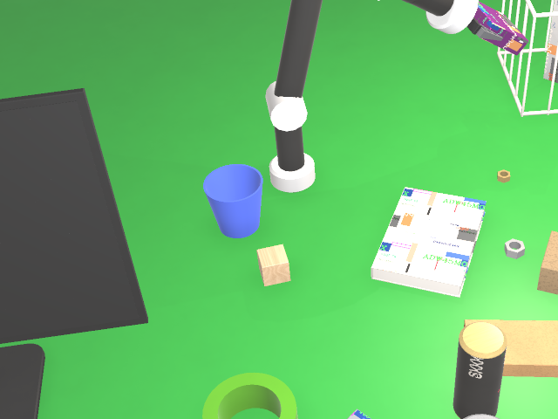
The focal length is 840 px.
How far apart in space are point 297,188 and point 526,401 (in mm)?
507

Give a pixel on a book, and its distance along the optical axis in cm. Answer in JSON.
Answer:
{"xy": [430, 242], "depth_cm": 122.1}

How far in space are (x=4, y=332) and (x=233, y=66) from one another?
2.737ft

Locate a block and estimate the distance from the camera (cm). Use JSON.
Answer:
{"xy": [274, 264], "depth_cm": 118.9}

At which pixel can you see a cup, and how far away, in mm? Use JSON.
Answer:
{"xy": [234, 188], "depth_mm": 1316}

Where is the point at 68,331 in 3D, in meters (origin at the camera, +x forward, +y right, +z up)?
(1.022, -0.258, -0.149)

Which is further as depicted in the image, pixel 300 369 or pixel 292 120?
pixel 292 120

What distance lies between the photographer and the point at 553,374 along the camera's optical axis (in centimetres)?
104.7

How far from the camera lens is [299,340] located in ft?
3.714

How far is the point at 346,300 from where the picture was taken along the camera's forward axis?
46.41 inches

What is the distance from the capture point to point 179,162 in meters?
1.455

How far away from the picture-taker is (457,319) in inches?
44.70

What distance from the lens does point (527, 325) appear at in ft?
3.564

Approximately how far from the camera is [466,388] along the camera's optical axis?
3.178 feet

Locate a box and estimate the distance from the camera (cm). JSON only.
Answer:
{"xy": [500, 29], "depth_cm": 121.8}

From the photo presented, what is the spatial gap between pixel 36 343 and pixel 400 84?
0.822 m

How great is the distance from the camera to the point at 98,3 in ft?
6.369

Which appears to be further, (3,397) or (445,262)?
(445,262)

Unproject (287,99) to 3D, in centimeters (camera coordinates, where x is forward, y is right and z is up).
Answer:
(125.5, 1.2, 16.4)

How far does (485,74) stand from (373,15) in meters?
0.324

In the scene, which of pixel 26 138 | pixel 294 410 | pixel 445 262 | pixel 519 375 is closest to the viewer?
pixel 26 138
